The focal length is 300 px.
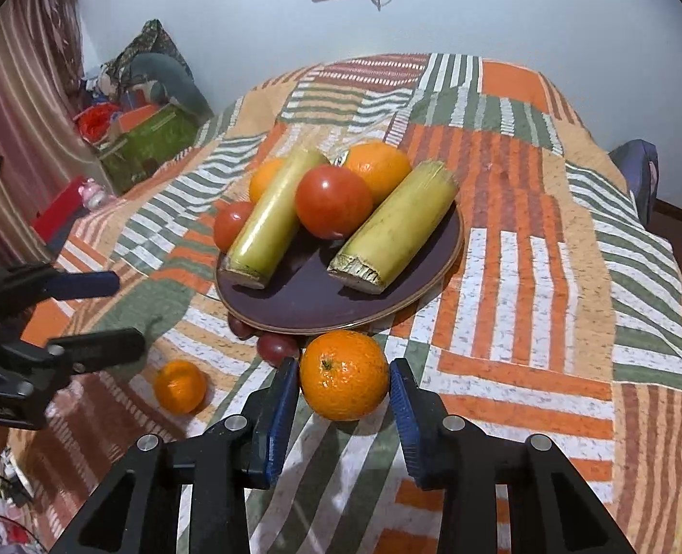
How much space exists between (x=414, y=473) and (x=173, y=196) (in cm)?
43.4

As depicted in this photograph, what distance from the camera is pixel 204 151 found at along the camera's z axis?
0.452m

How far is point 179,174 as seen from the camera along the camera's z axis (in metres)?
0.416

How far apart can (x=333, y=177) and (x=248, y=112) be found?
41.2 cm

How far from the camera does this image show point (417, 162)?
0.983 feet

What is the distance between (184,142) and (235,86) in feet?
1.342

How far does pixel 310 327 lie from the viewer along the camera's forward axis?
16.2 centimetres

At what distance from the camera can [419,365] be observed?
147mm

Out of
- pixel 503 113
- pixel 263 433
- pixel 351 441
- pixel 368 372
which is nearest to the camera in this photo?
pixel 263 433

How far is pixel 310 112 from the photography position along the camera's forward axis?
403 mm

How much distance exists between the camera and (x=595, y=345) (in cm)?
12.8

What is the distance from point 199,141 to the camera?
49.7 centimetres

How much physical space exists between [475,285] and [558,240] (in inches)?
3.53

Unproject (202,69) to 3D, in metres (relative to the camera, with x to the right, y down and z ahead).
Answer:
(-0.707, -1.088, 1.139)

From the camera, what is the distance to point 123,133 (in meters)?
1.003

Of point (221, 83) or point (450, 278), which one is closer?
point (450, 278)

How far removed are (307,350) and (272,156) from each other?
341 millimetres

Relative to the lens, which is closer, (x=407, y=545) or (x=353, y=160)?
(x=407, y=545)

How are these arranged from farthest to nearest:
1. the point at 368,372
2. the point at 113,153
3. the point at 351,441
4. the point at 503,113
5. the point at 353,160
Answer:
the point at 113,153 > the point at 503,113 > the point at 353,160 > the point at 351,441 > the point at 368,372

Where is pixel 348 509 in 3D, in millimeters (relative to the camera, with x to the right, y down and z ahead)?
(3, 101, 101)

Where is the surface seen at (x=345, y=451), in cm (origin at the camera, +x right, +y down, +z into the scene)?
(0.2, 8.2, 12.3)

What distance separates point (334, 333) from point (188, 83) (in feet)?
5.371

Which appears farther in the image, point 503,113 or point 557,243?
point 503,113
